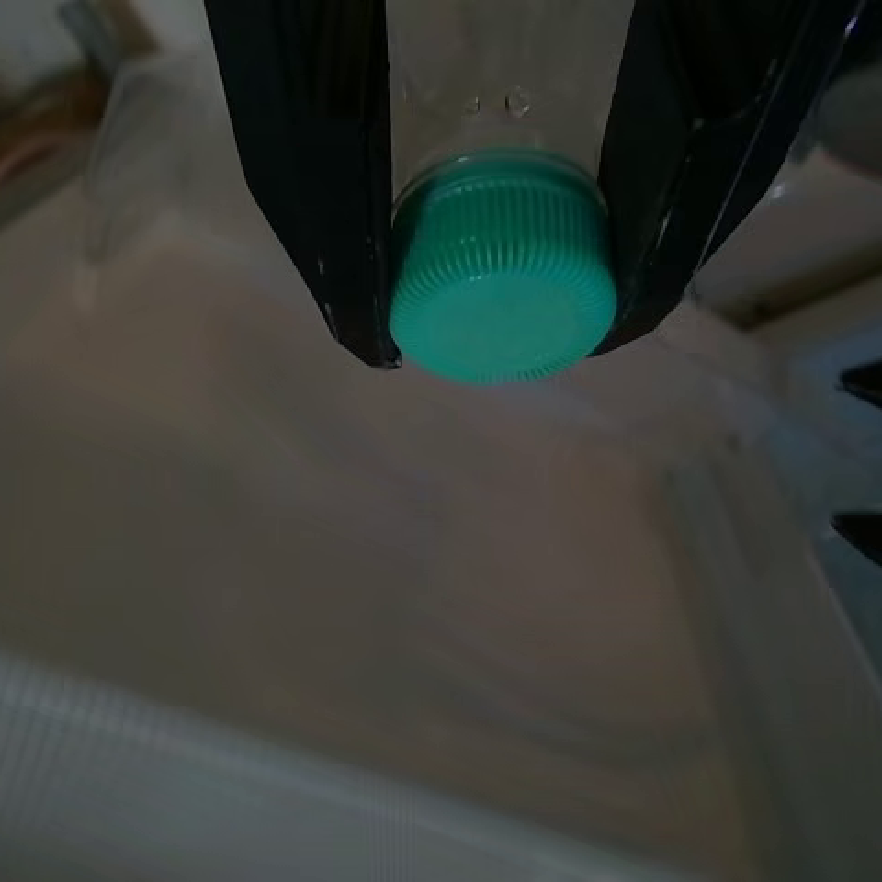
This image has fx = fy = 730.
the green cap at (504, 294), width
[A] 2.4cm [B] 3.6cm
A
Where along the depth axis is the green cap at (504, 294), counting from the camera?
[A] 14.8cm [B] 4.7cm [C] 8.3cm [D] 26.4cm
C
